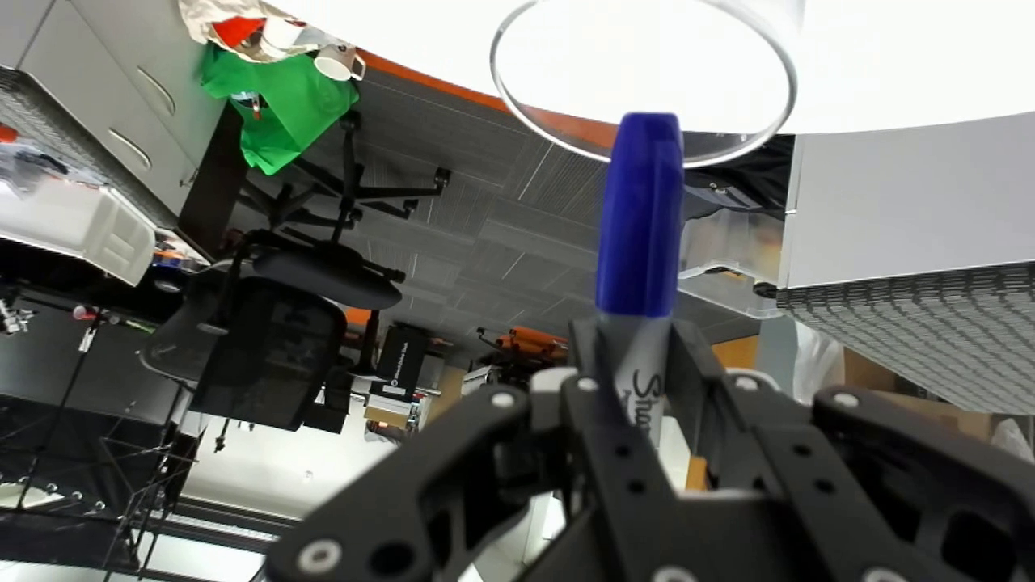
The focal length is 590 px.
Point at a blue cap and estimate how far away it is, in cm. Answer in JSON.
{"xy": [641, 223], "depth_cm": 13.2}
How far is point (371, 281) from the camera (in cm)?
216.2
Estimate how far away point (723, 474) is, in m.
0.122
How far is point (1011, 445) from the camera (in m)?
1.778
